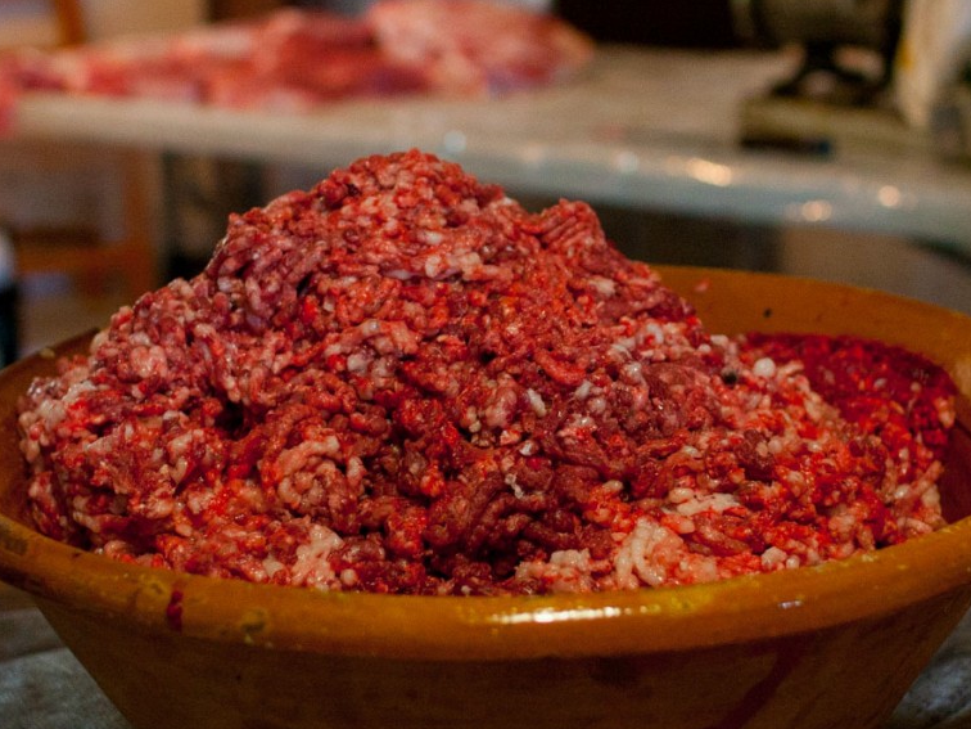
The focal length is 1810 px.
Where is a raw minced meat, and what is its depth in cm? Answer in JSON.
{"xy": [466, 409], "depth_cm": 68.3}
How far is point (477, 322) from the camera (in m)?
0.706
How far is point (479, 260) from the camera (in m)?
0.720
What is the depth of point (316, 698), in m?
0.604
